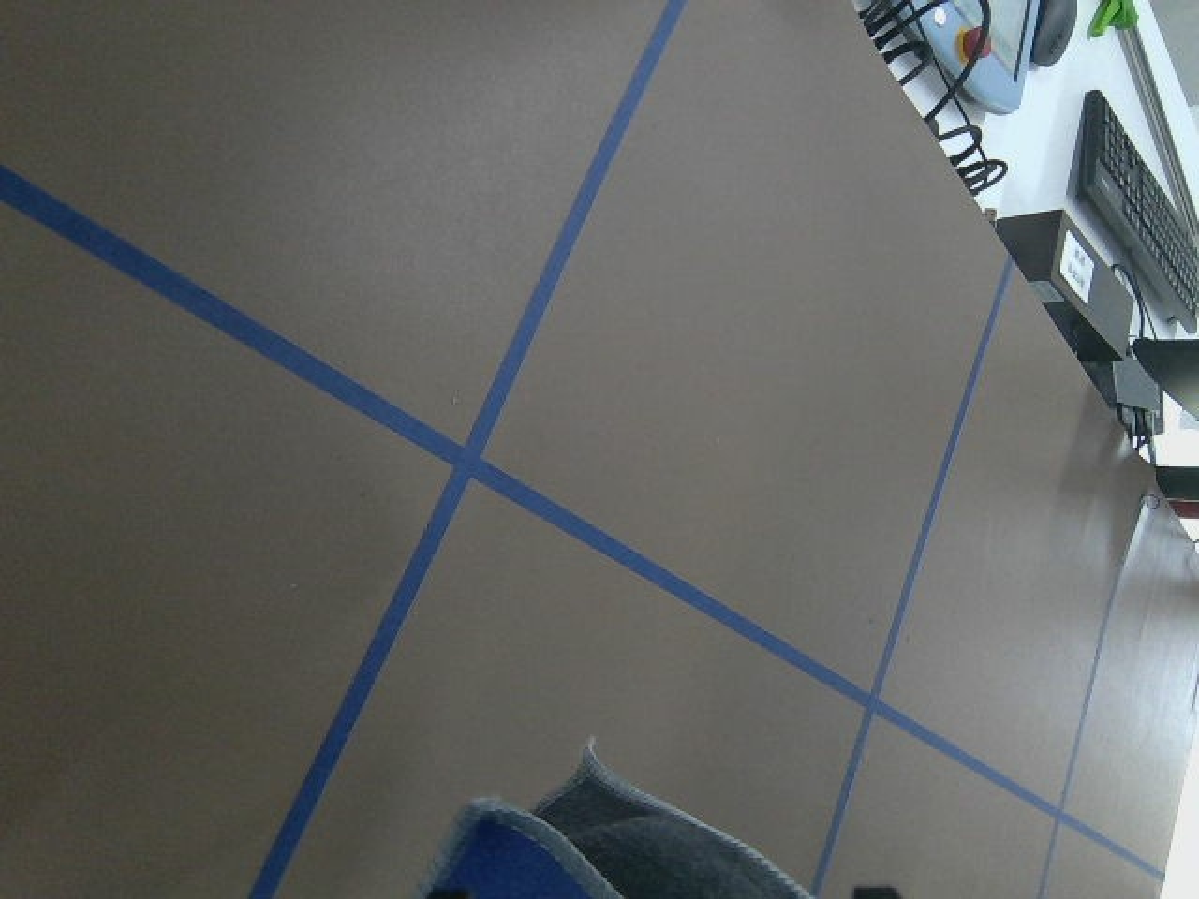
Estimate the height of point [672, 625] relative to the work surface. 0.0 cm
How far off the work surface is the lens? 34.3 cm
